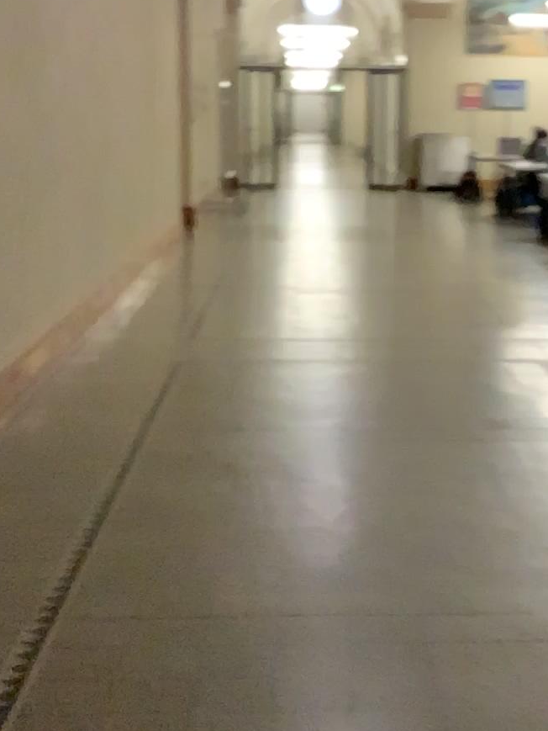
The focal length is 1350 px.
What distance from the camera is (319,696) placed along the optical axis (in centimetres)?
330

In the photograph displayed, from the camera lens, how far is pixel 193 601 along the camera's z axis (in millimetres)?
3904

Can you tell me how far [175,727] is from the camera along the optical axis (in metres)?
3.15

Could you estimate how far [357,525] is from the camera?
4.54 meters

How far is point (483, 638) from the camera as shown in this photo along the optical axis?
11.8 feet

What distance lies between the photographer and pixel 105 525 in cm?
458

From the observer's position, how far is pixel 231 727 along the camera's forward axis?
3.15 metres
